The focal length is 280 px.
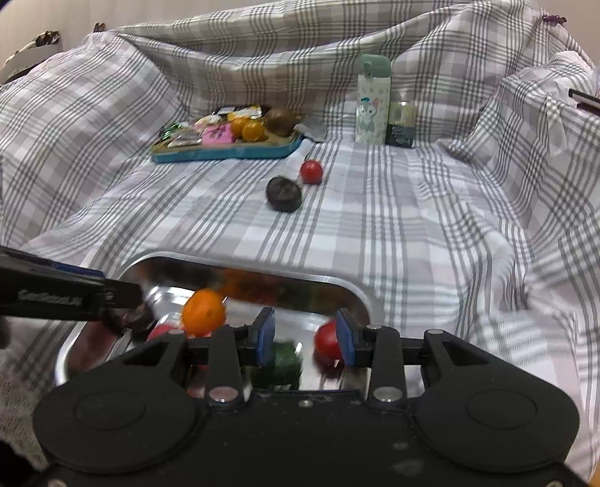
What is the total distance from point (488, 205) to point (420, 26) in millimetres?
385

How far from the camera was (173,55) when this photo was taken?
49.6 centimetres

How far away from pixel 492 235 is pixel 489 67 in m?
0.405

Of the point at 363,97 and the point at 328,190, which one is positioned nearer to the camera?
the point at 328,190

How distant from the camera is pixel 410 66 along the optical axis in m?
0.443

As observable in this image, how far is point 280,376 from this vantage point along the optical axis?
17.7 centimetres

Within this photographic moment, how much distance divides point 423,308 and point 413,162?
0.303m

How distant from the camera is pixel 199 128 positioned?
498 millimetres

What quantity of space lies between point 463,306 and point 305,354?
5.75 inches

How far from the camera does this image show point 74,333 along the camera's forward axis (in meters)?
0.175

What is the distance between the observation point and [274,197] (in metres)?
0.331

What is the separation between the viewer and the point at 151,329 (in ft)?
0.727

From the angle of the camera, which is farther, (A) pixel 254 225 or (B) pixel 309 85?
(B) pixel 309 85

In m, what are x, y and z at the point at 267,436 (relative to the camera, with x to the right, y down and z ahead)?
(-0.008, 0.036, 0.045)

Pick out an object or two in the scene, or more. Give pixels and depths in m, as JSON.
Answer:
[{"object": "orange", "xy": [204, 313], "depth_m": 0.207}, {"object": "tomato", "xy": [326, 341], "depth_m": 0.203}]

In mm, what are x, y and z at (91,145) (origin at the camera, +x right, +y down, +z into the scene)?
(-424, -200, 401)

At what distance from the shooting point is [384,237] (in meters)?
0.296

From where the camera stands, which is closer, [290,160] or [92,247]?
[92,247]
